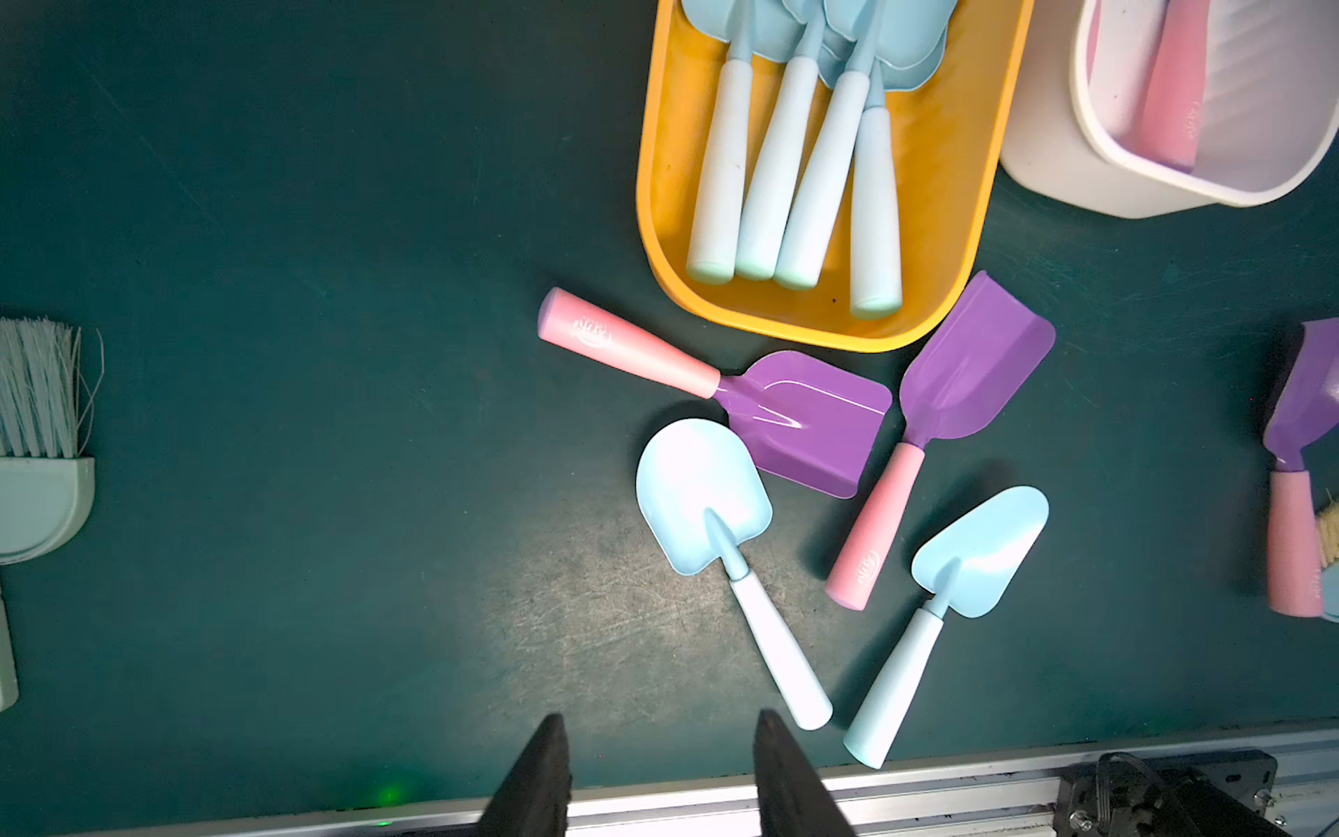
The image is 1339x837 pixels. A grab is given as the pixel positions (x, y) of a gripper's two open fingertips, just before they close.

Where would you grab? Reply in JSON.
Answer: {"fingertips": [[908, 590], [950, 633]]}

